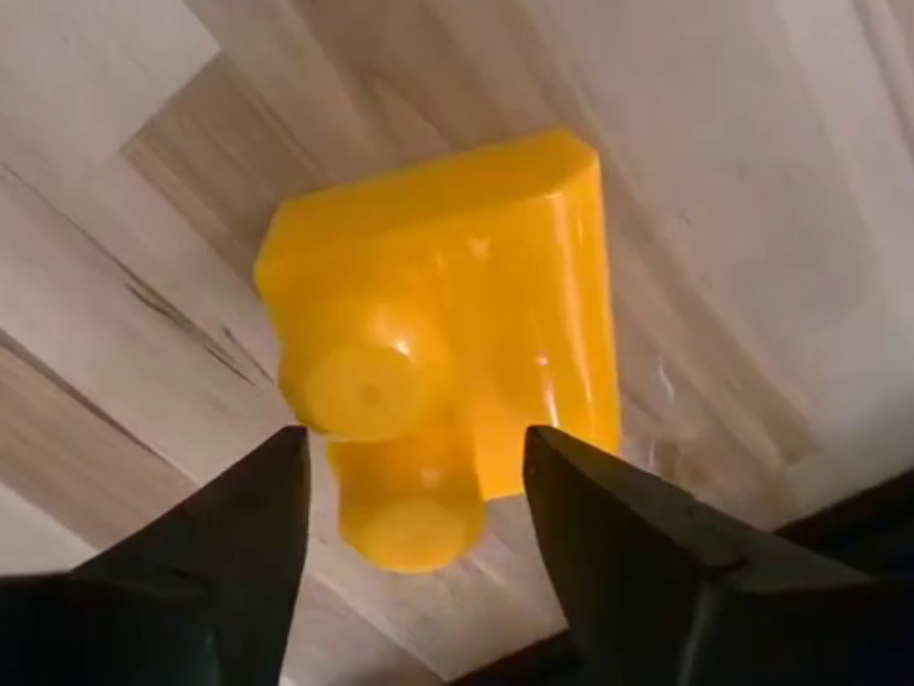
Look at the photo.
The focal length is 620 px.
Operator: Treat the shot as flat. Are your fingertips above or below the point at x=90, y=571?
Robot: above
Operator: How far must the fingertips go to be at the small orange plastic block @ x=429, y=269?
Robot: 0.031 m
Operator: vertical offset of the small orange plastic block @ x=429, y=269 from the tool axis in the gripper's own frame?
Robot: 0.031 m up
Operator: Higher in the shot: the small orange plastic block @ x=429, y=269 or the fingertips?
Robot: the small orange plastic block @ x=429, y=269
